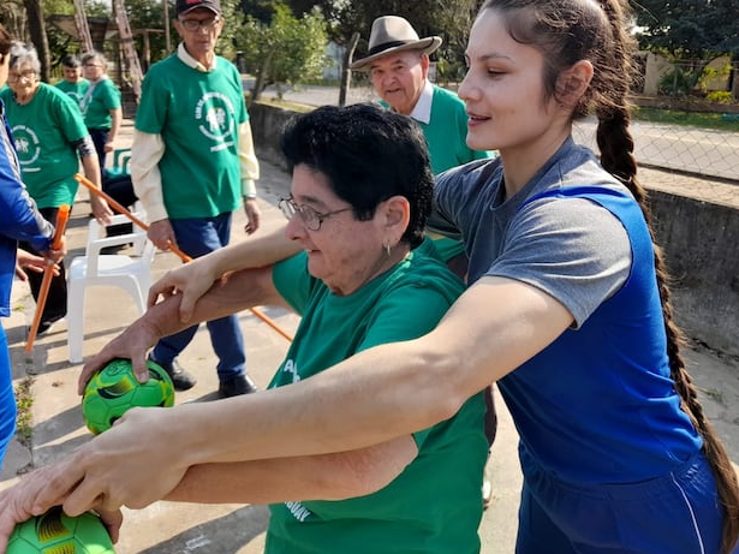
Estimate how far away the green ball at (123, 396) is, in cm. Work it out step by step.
Opposite edges: (82, 410), (170, 376)
Physical size ≈ 23.6 cm
Apparent size = √((170 - 82)² + (410 - 376)²) = 94 px
Focal length ≈ 650 px
Depth = focal length · physical size / apparent size = 650 · 23.6 / 94 = 163.2 cm
